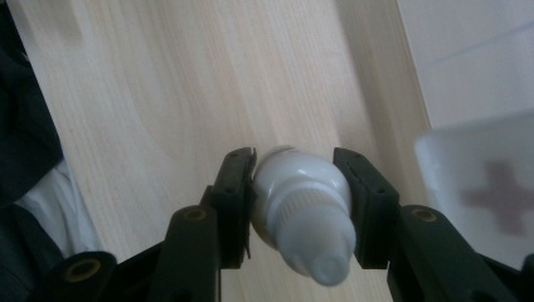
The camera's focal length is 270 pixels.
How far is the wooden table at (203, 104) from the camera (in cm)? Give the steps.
True span ≈ 21.5 cm
Edge pixels: (59, 132), (412, 64)
Apparent span = √((412 − 59)² + (132 − 64)²) = 359 px
Depth = focal length × true span / apparent span = 270 × 21.5 / 359 = 16.2 cm
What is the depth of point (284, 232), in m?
0.070
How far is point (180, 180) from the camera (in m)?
0.167
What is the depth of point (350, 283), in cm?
17.8
